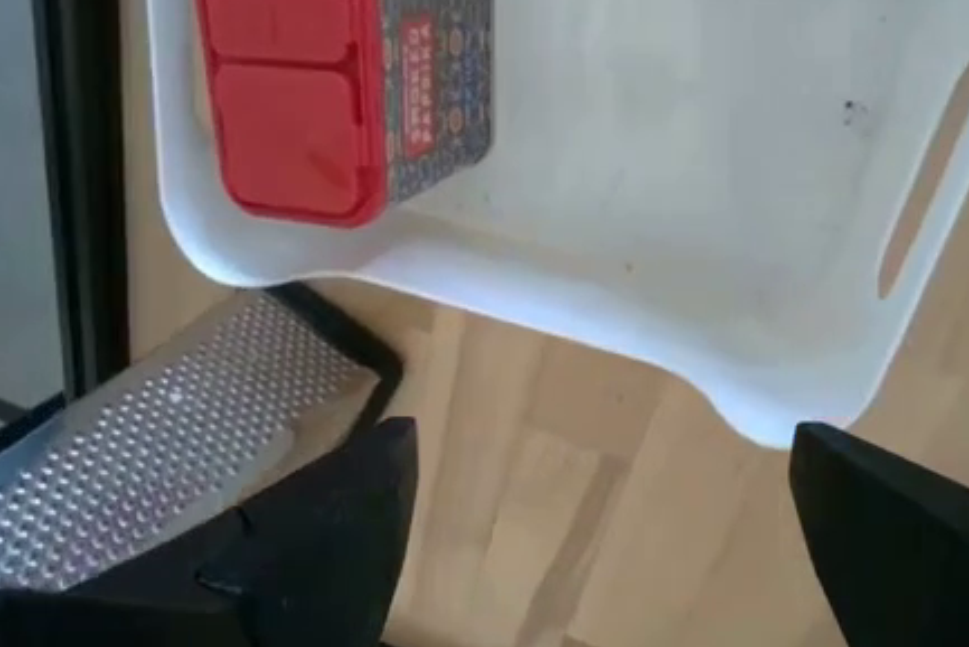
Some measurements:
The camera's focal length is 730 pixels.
In image coordinates, must the red-lidded tin seen at (339, 79) move up or down to reach the metal grater seen at (106, 473)? -> Down.
Moving left or right — which one takes the gripper away from the metal grater seen at (106, 473)? -> Right.
Which horizontal direction does the white bin seen at (710, 162) take toward the metal grater seen at (106, 473) in this image, right or left? -> Left.
